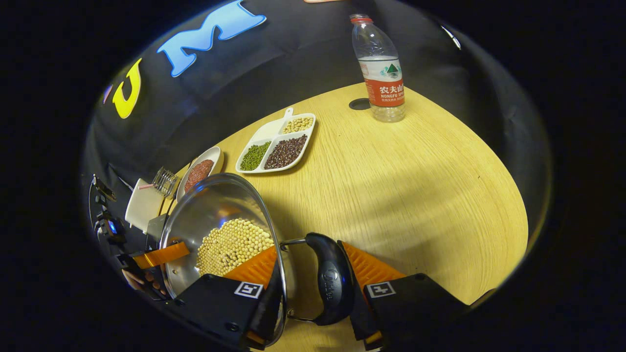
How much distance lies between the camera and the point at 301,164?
24.1 cm

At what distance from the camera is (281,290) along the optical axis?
0.072 metres

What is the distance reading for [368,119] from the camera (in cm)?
24.8

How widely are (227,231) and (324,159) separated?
19.6 centimetres

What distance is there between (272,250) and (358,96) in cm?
38.8

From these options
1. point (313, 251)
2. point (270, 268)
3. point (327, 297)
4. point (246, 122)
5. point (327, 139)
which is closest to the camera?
point (327, 297)

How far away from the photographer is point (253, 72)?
0.327m

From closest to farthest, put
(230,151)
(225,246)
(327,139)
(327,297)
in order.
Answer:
(327,297) < (225,246) < (327,139) < (230,151)

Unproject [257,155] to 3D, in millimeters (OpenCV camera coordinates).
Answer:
(-109, -54, 289)

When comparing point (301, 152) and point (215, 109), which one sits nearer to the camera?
point (301, 152)

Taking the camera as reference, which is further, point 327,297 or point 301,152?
point 301,152

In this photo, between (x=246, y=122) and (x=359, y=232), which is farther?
(x=246, y=122)

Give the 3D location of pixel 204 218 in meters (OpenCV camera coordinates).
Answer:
(-0.177, 0.071, 0.203)

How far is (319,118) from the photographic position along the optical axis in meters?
0.311

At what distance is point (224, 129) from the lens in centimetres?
46.1

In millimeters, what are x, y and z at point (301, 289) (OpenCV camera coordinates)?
(-12, 128, 125)

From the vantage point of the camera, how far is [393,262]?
11.3 cm

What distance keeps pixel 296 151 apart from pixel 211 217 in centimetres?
18.6

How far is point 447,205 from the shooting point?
0.392 feet

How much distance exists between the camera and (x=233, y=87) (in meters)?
0.352

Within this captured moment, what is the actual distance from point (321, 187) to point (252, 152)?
0.643 ft

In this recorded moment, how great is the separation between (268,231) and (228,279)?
0.118 m

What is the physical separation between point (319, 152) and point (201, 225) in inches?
9.49
